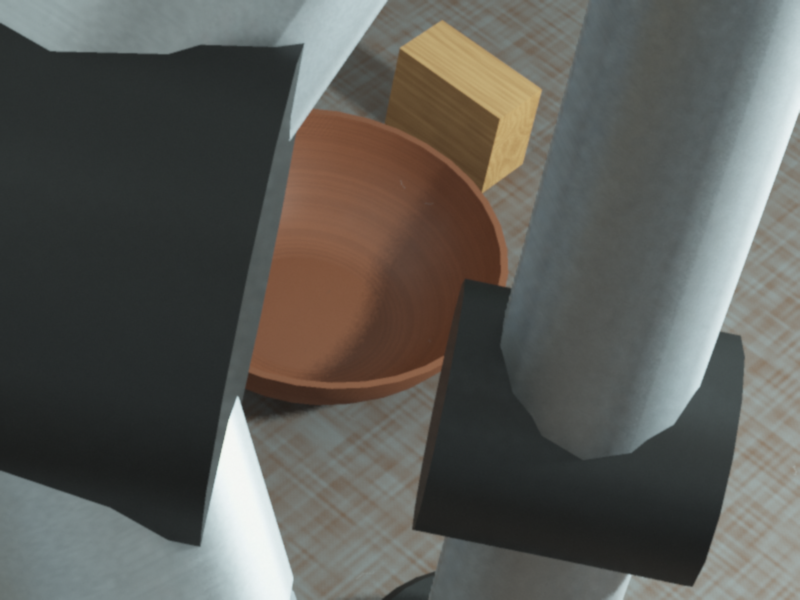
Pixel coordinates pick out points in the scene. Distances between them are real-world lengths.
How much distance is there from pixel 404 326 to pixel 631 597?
15.3cm

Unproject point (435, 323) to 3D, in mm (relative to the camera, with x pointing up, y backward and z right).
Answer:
(-10, -1060, 15)

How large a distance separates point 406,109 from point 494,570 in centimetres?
35.6

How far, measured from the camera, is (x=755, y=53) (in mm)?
660

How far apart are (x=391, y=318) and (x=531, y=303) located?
319mm

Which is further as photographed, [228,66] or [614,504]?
[614,504]

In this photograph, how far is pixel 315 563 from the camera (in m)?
0.985

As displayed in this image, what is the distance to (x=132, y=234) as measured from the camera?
0.363m

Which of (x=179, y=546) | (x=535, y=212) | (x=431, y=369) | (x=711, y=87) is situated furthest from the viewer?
(x=431, y=369)

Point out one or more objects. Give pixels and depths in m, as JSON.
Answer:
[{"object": "block", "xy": [463, 103], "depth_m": 1.113}]

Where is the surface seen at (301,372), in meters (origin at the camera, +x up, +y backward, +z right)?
(-0.029, -1.044, -0.040)

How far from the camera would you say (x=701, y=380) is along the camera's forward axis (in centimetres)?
78.2

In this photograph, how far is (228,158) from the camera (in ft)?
1.205

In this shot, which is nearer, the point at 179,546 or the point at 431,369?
the point at 179,546

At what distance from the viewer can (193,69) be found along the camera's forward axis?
0.377 meters

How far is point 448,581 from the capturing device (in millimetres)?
859

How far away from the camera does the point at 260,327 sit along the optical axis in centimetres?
105.7

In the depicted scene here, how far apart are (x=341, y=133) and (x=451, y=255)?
0.232ft
